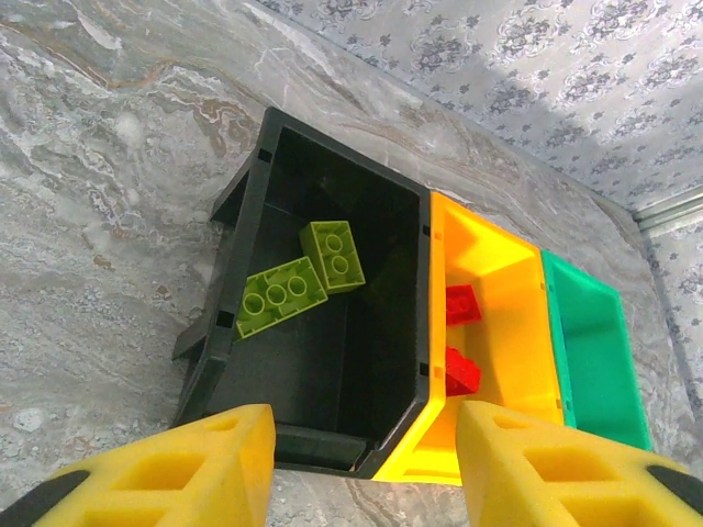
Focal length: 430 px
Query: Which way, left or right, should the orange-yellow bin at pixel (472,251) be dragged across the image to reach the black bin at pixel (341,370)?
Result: left
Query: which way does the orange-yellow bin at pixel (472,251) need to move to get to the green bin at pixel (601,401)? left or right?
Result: right
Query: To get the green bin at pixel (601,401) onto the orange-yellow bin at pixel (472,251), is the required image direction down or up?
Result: up
